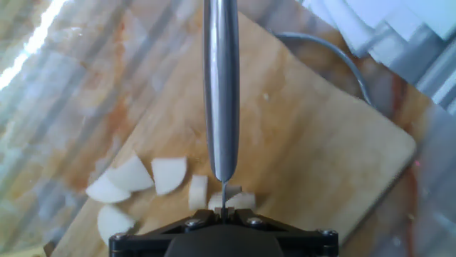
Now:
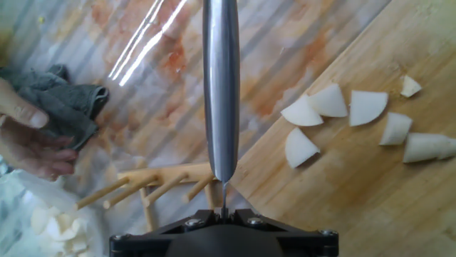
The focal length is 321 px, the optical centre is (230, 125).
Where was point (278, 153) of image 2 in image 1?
[97, 229]
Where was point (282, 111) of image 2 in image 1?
[87, 190]
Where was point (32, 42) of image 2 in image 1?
out of view
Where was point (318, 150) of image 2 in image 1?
[131, 223]
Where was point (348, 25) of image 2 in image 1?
[144, 91]
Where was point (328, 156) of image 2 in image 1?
[146, 225]
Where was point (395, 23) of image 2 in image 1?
[182, 90]
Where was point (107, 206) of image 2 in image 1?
out of view
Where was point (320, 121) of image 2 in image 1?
[128, 195]
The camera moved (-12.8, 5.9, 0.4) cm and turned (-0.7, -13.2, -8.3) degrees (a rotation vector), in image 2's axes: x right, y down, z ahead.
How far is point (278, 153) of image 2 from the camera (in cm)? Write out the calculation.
Same point in image 1: (97, 229)
Lens distortion: small
Corrected for the turn = (97, 229) rotated by (0.7, 13.2, 8.3) degrees = (165, 204)
Disparity in x = 165 - 278 = -113 px
Pixels from centre = 165 - 230 = -65 px
Depth = (focal length × move right - pixels from centre × move ahead) / disparity = (321 × (-12.8) - (-65) × 0.4) / (-113) = (-4108.8 - (-26)) / (-113) = -4082.8 / (-113) = 36.1 cm
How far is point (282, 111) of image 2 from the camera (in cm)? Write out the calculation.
Same point in image 1: (87, 190)
Lens distortion: small
Corrected for the turn = (87, 190) rotated by (0.7, 13.2, 8.3) degrees = (162, 167)
Disparity in x = 162 - 282 = -120 px
Pixels from centre = 162 - 230 = -68 px
Depth = (focal length × move right - pixels from centre × move ahead) / disparity = (321 × (-12.8) - (-68) × 0.4) / (-120) = (-4108.8 - (-27.2)) / (-120) = -4081.6 / (-120) = 34.0 cm
